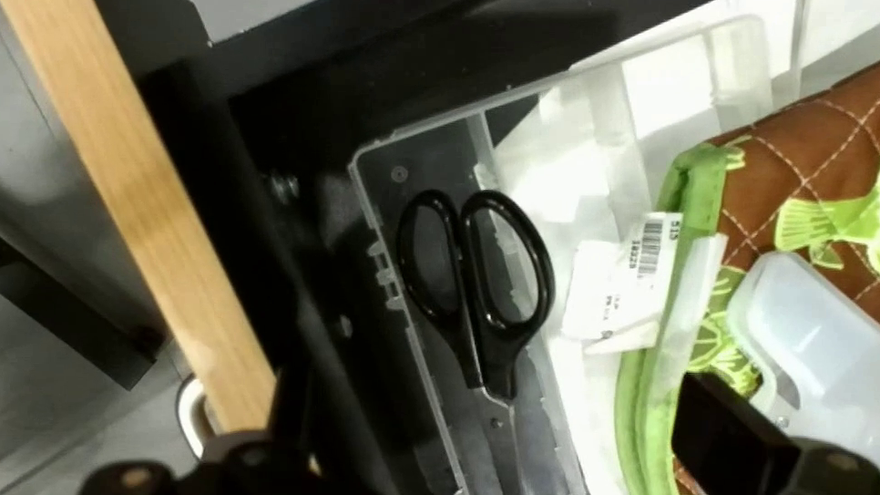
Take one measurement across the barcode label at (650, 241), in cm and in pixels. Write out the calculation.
Real size ≈ 1.6 cm
Edge pixels: (646, 276), (654, 220)
Size in the image = √((654 - 646)² + (276 - 220)²) = 57 px
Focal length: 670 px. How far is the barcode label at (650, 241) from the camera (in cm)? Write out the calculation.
Depth = focal length × real size / size in the image = 670 × 1.6 / 57 = 18.8 cm
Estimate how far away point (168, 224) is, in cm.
16.0
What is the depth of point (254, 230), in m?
0.179
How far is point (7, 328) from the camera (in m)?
1.079
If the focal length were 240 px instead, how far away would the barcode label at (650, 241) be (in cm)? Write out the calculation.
Depth = focal length × real size / size in the image = 240 × 1.6 / 57 = 6.7 cm
